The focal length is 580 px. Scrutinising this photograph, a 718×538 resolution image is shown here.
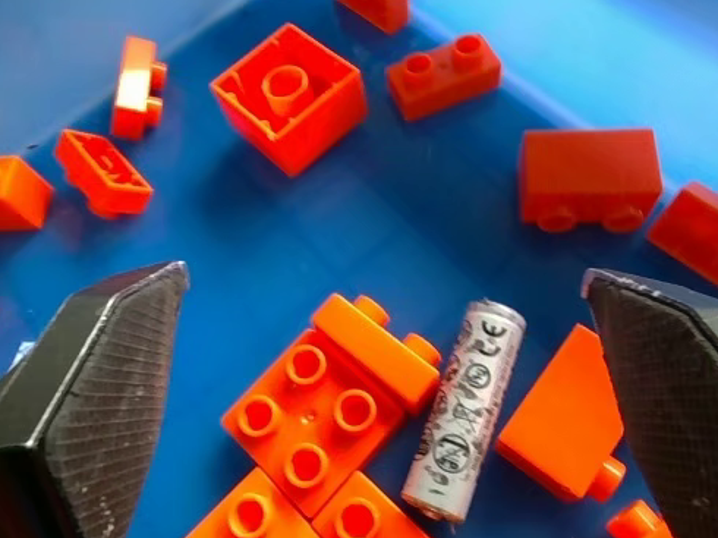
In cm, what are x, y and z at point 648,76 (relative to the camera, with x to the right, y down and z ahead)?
(6.6, -4.4, 13.4)

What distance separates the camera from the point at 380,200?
165 millimetres

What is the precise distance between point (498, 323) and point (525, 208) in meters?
0.034

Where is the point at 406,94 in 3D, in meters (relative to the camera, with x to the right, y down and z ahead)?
(0.014, -0.052, 0.172)

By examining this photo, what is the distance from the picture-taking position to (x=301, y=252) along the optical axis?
6.36 inches

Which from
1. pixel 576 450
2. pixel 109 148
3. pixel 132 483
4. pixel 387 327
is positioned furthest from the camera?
pixel 109 148

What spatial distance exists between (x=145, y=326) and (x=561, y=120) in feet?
0.436

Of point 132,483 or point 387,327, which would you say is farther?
point 387,327

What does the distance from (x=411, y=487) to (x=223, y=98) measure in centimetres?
11.6

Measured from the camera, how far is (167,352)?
9.0cm

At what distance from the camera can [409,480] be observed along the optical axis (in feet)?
0.402

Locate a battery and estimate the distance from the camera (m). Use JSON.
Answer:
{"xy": [460, 409], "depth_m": 0.126}

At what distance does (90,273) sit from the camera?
0.167 meters

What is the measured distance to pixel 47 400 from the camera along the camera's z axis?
5.9 centimetres

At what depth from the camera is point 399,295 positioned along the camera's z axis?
15.1 centimetres

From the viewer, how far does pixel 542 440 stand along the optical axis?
0.389 ft

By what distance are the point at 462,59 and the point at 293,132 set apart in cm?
5.5

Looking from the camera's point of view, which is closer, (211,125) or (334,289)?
(334,289)
